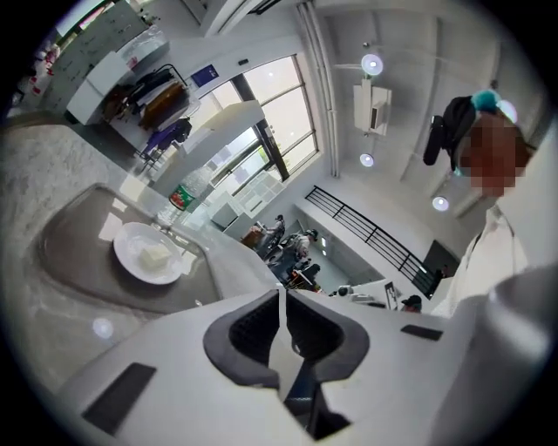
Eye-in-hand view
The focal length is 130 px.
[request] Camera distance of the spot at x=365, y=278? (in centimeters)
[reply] 476 cm
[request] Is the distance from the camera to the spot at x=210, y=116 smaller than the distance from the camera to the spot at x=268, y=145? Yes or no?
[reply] Yes
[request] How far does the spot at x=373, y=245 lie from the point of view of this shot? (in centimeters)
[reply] 401 cm
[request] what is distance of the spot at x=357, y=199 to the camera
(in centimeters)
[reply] 488 cm
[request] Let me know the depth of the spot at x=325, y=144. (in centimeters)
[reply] 458 cm
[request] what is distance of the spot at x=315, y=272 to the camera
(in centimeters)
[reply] 352 cm
